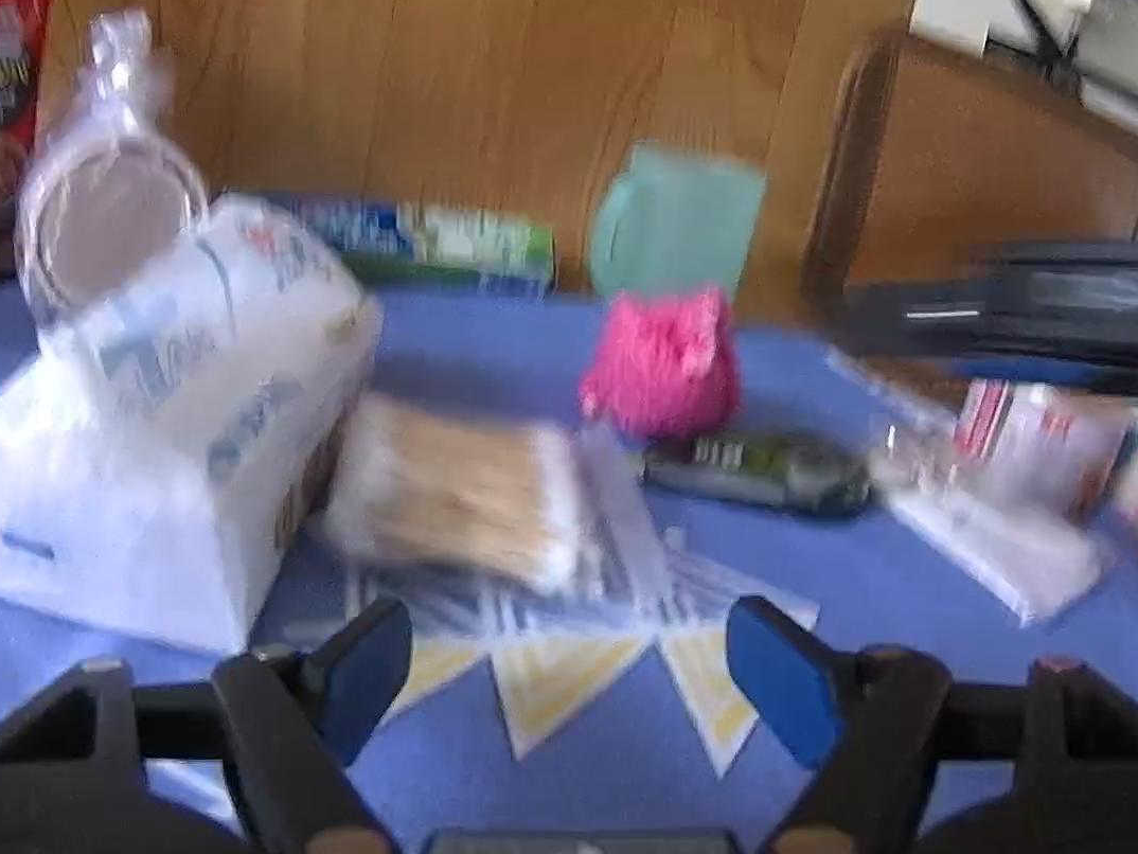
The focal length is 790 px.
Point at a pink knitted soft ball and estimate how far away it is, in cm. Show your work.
Pixel: (664, 373)
Edge pixels: (588, 371), (735, 359)
Size in pixels = sqrt((735 - 588)**2 + (371 - 359)**2) = 147 px
Physical size ~ 5.6 cm
Depth = focal length * physical size / size in pixels = 790 * 5.6 / 147 = 30.1 cm
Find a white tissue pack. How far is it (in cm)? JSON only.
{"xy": [135, 487], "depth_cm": 14.6}
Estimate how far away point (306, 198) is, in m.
0.436
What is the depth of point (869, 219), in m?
0.522
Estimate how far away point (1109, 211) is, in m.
0.564
